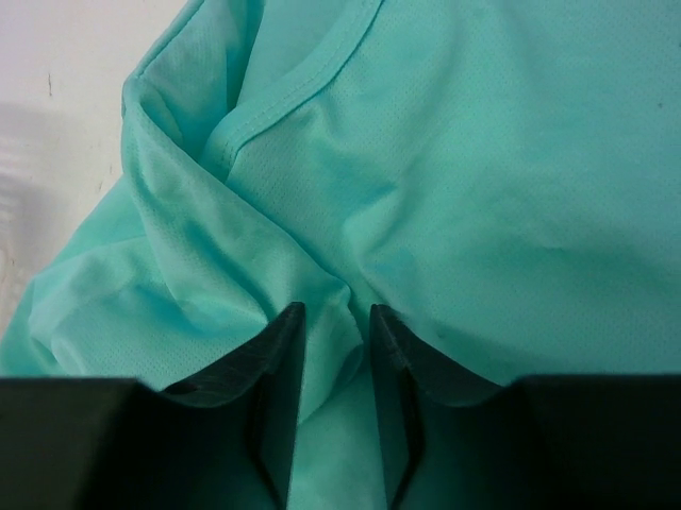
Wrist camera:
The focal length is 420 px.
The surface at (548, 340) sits 128 millimetres from the camera.
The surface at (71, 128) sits 251 millimetres from the camera.
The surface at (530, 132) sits 138 millimetres from the camera.
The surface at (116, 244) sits 202 millimetres from the camera.
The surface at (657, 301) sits 119 millimetres from the camera.
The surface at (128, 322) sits 174 millimetres from the camera.
